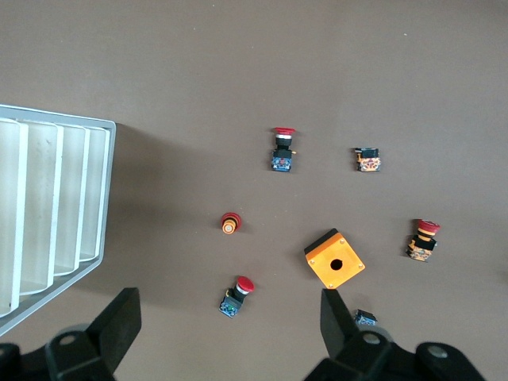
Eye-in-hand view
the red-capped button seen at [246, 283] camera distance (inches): 23.7
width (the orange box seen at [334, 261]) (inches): 3.0
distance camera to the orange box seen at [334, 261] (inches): 21.8
